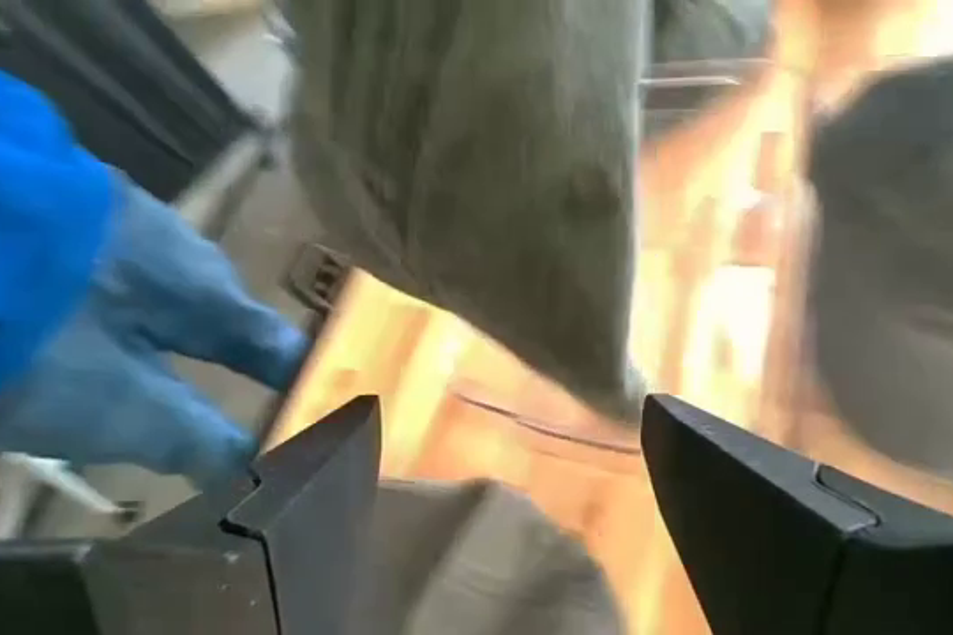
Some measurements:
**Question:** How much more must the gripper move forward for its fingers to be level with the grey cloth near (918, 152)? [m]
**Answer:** 0.142 metres.

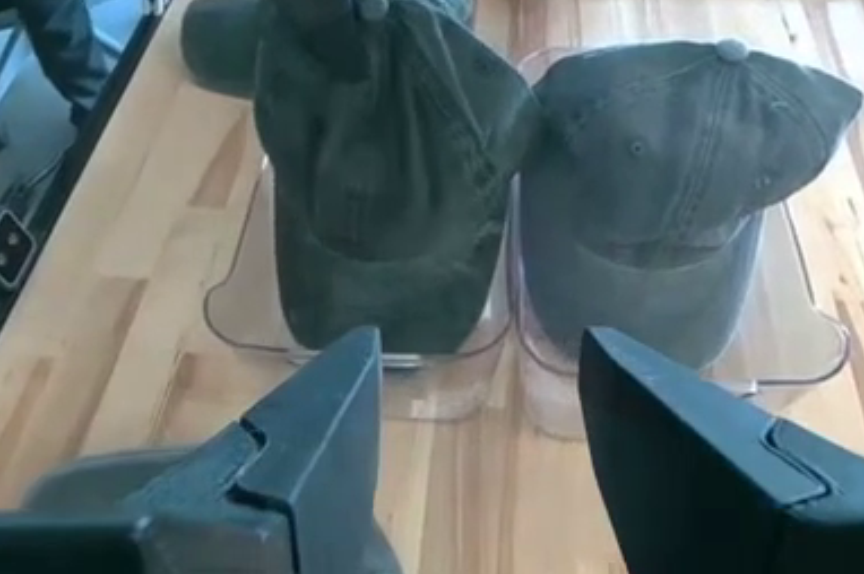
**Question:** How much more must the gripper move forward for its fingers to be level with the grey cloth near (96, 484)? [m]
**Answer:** 0.230 metres.

